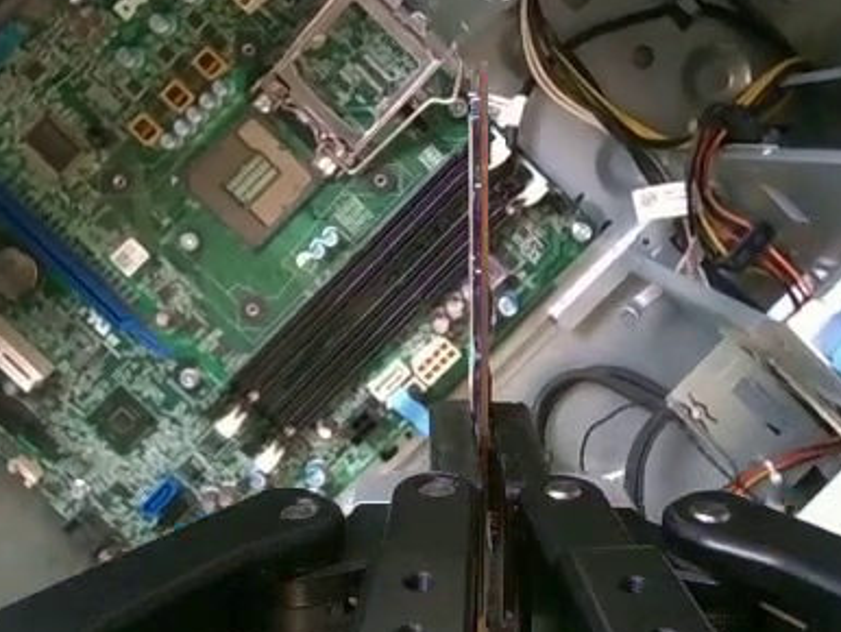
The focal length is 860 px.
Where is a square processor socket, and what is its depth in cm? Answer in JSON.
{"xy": [251, 179], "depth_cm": 35.2}
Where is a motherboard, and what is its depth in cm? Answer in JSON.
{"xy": [164, 247], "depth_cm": 35.4}
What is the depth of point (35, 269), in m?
0.347
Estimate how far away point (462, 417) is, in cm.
16.0
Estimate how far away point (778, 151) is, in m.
0.276
